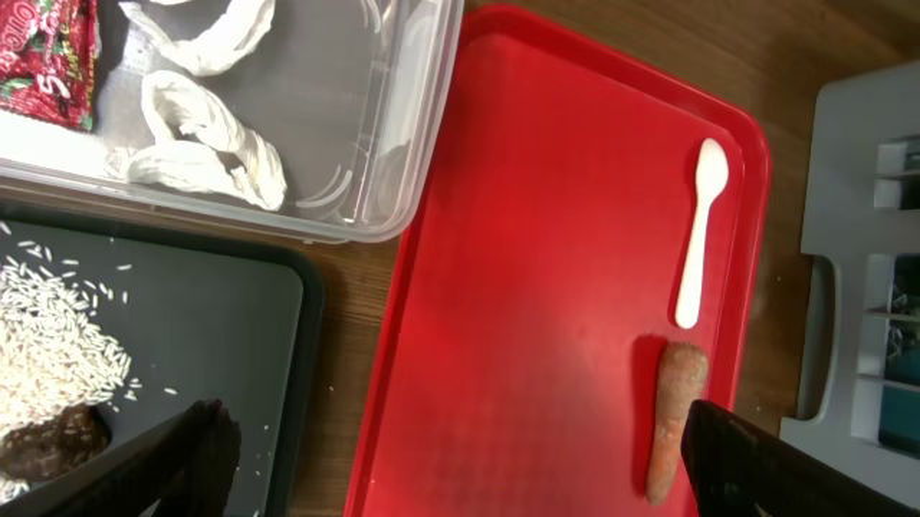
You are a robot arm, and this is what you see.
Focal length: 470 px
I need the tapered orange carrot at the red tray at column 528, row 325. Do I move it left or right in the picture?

Left.

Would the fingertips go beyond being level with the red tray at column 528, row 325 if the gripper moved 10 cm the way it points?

No.

